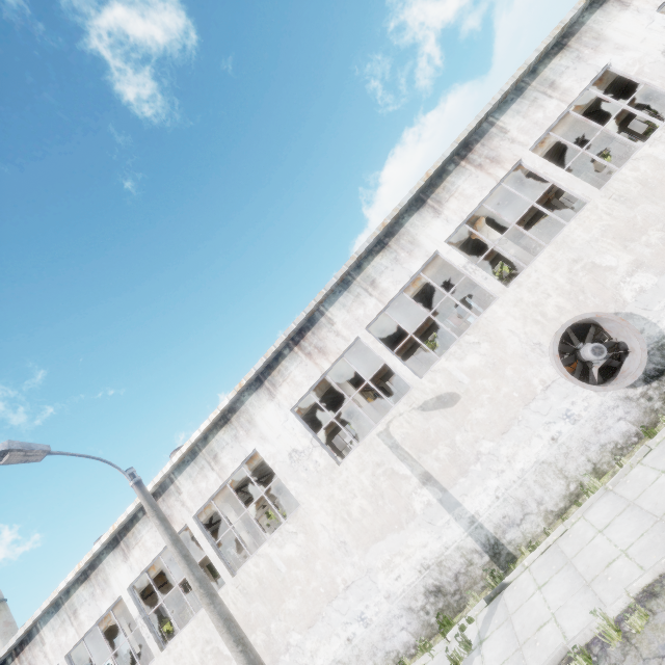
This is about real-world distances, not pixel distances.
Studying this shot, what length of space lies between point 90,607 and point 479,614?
14899 mm

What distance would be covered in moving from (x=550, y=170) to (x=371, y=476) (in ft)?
38.5

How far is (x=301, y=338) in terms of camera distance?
12.6 m

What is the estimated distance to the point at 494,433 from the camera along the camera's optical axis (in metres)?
10.3

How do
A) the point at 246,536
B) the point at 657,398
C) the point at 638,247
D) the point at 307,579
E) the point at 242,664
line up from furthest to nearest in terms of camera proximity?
the point at 246,536 > the point at 307,579 > the point at 638,247 > the point at 657,398 > the point at 242,664

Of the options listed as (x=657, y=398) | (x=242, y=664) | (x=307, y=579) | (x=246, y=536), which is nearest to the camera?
(x=242, y=664)

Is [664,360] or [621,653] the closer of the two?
[621,653]

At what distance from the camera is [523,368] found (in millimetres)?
10344

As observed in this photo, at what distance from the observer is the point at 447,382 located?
429 inches

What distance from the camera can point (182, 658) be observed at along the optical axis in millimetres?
12078

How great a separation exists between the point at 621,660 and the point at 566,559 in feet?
9.47

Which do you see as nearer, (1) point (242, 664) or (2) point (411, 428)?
(1) point (242, 664)

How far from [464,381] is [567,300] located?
13.0ft

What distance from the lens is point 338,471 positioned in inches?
452

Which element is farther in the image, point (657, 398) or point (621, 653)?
point (657, 398)

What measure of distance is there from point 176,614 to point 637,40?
36.9m

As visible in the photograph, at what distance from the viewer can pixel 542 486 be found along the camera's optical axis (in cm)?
974

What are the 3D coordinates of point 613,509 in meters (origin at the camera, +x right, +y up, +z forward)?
(6.80, -4.28, 8.04)

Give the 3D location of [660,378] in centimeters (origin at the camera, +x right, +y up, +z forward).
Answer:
(920, -130, 934)

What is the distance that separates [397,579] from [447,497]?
3.04 meters

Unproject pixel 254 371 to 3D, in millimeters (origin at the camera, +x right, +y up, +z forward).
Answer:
(-2947, -1464, 12492)

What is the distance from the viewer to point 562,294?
10.3 m

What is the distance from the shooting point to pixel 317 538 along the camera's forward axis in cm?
1134
